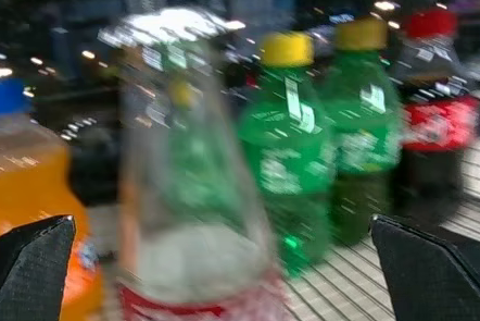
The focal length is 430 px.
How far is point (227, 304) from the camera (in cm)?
12.4
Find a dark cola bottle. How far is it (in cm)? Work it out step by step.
Position in the image: (440, 106)
Edges: (405, 116), (475, 115)
Apparent size = √((475 − 405)² + (116 − 115)²) = 70 px
Real size ≈ 4.6 cm
Depth = focal length × real size ÷ apparent size = 430 × 4.6 ÷ 70 = 28.3 cm
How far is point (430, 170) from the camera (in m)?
0.313
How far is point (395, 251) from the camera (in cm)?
9.3
